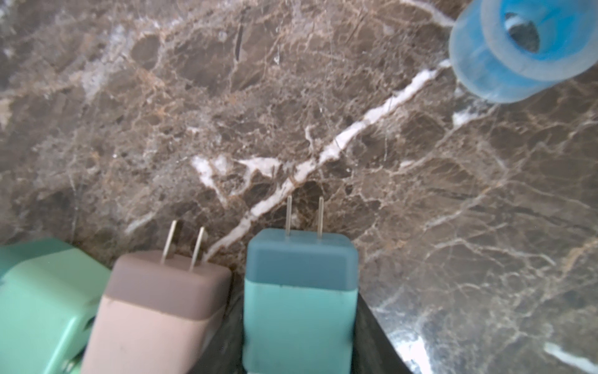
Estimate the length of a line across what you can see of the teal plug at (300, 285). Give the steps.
Physical span ≈ 4.0 cm
Opposite edges: (244, 284), (357, 287)
Span in pixels = √((357 − 244)² + (287 − 284)²) = 113 px
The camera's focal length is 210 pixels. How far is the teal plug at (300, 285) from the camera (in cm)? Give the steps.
Depth = focal length × physical span ÷ span in pixels = 210 × 4.0 ÷ 113 = 7.4 cm
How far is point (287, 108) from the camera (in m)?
0.103
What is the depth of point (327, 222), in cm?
10.0
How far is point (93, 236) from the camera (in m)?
0.106
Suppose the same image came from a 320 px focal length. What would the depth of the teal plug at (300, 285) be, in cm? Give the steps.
Depth = focal length × physical span ÷ span in pixels = 320 × 4.0 ÷ 113 = 11.3 cm
